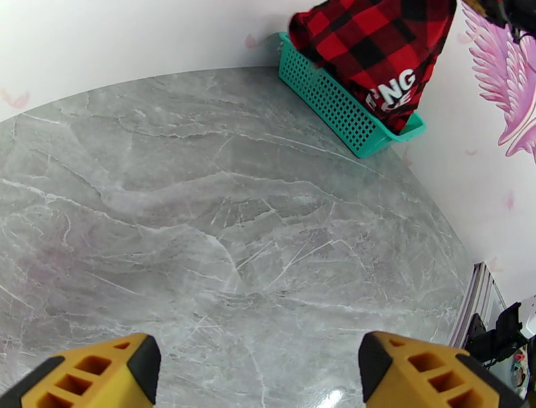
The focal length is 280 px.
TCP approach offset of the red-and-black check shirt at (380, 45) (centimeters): 36
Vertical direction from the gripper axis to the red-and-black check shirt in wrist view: up
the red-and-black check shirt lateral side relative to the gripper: right
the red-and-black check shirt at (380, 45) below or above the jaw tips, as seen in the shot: above
